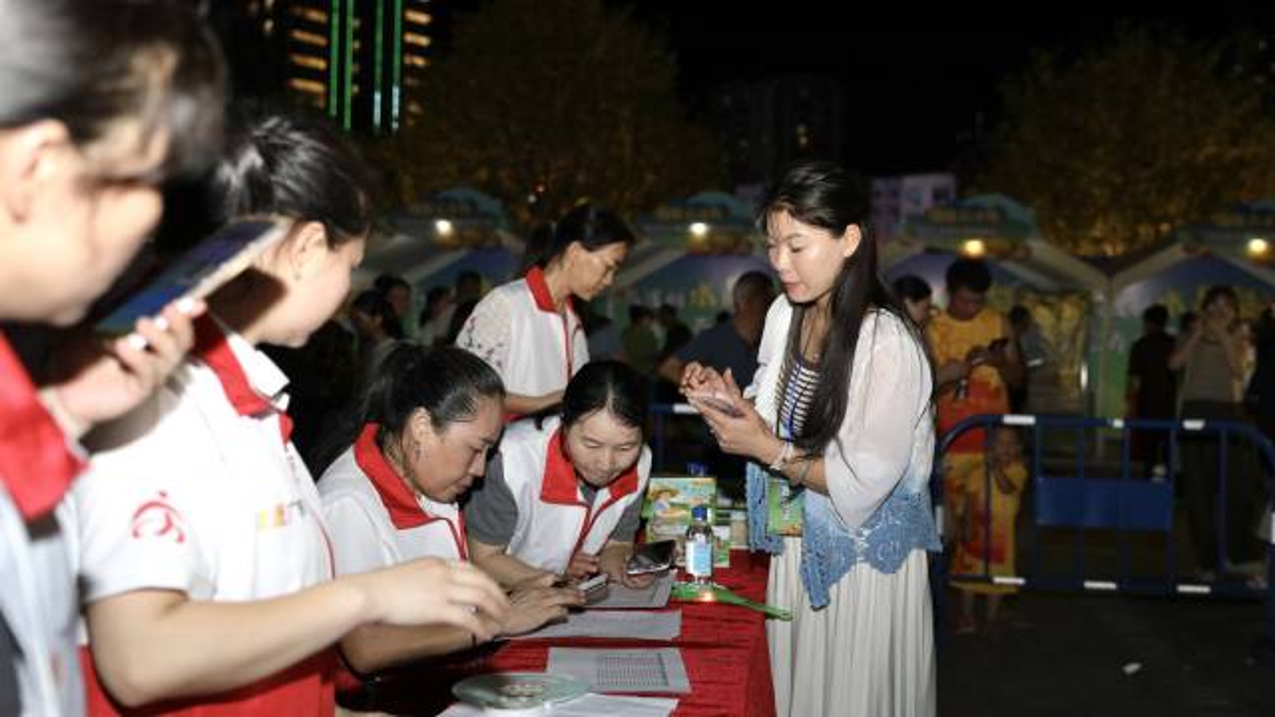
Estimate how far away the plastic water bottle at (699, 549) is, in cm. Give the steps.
Opposite edges: (699, 504), (698, 582)
Real span ≈ 21.2 cm
Span in the image = √((699 - 698)² + (582 - 504)²) = 78 px
Focal length ≈ 1320 px
Depth = focal length × real span / span in the image = 1320 × 21.2 / 78 = 358.8 cm
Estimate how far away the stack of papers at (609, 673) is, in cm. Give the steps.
Opposite edges: (545, 670), (686, 670)
Real span ≈ 28.6 cm
Span in the image = 686 - 545 = 141 px
Depth = focal length × real span / span in the image = 1320 × 28.6 / 141 = 267.7 cm
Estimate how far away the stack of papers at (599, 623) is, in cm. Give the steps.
Opposite edges: (520, 636), (678, 635)
Real span ≈ 37.0 cm
Span in the image = √((678 - 520)² + (636 - 635)²) = 158 px
Depth = focal length × real span / span in the image = 1320 × 37.0 / 158 = 309.1 cm
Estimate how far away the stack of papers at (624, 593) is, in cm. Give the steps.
Opposite edges: (584, 604), (671, 588)
Real span ≈ 22.7 cm
Span in the image = √((671 - 584)² + (604 - 588)²) = 88 px
Depth = focal length × real span / span in the image = 1320 × 22.7 / 88 = 340.5 cm
